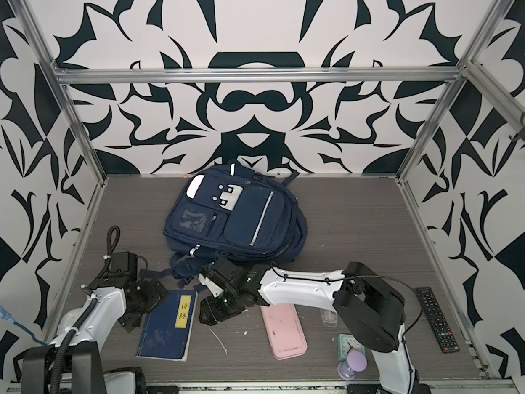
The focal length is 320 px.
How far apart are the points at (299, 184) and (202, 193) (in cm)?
38.8
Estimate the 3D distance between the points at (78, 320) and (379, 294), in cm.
49.0
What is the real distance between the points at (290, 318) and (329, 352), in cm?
12.9
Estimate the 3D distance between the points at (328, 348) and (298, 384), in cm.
11.9
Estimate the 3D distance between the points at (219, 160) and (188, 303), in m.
0.567
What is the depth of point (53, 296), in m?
0.977
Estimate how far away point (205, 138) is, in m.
1.153
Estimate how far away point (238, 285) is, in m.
0.713
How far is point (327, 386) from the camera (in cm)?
78.6
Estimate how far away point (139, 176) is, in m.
1.291
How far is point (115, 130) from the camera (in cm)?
112.7
